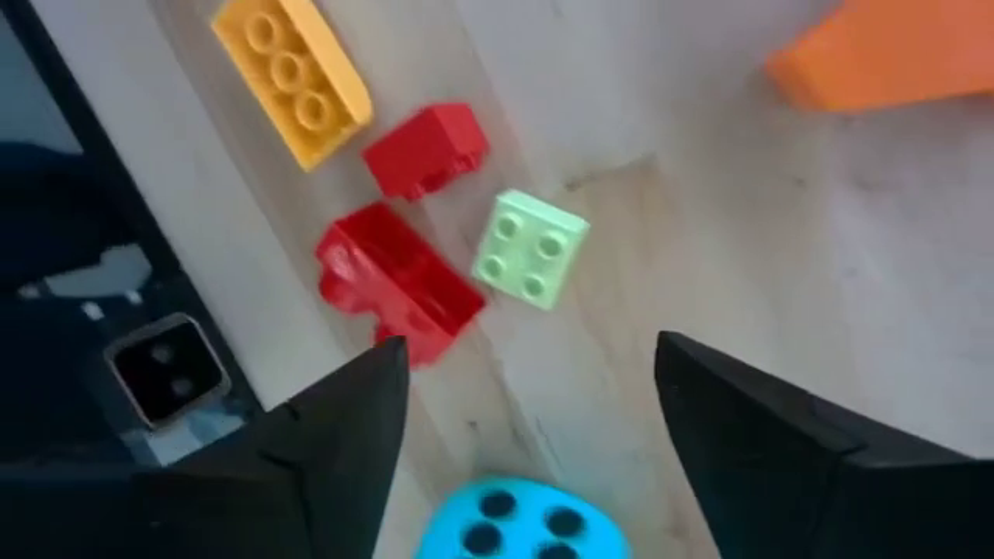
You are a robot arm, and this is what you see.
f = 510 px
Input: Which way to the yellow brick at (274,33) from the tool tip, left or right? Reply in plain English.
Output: Left, that's it.
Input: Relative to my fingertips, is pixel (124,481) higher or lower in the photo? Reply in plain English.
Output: Pixel (124,481) is lower in the photo.
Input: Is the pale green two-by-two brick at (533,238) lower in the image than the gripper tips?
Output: No.
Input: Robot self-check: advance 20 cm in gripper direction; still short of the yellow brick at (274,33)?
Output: No.
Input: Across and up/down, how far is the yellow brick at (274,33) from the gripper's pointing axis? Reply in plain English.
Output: It's 8.9 cm to the left and 7.5 cm up in the gripper's frame.
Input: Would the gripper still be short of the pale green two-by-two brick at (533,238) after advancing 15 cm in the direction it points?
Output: No.
